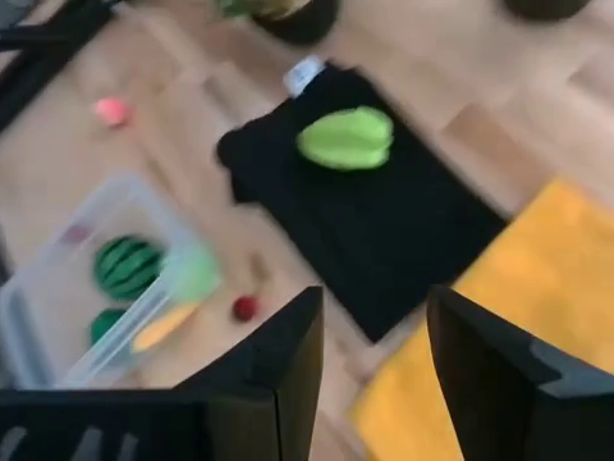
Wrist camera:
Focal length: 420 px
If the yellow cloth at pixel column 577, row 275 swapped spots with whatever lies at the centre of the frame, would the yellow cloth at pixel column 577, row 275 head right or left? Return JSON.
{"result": "left"}

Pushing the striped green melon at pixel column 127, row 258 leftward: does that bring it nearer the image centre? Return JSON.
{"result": "no"}

